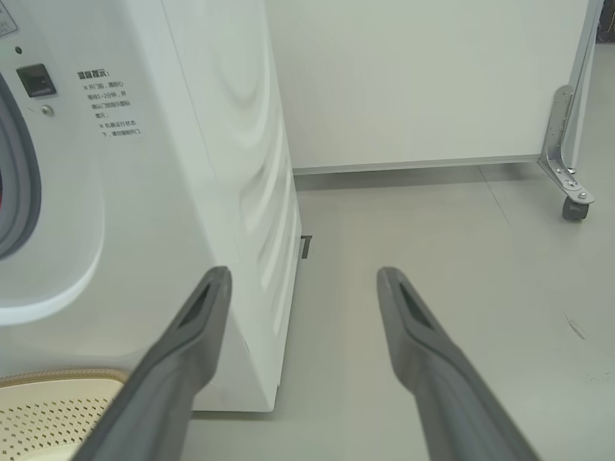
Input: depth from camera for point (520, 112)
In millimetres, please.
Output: Maybe 799 millimetres.
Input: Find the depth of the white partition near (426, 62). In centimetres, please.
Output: The white partition near (426, 62) sits about 76.0 centimetres away.
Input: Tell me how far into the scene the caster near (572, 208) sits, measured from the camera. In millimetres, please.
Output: It's about 733 millimetres away.
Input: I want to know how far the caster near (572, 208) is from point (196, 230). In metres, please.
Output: About 0.738 metres.
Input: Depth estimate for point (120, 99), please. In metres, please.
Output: Roughly 0.231 metres.
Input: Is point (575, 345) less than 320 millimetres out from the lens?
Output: nope
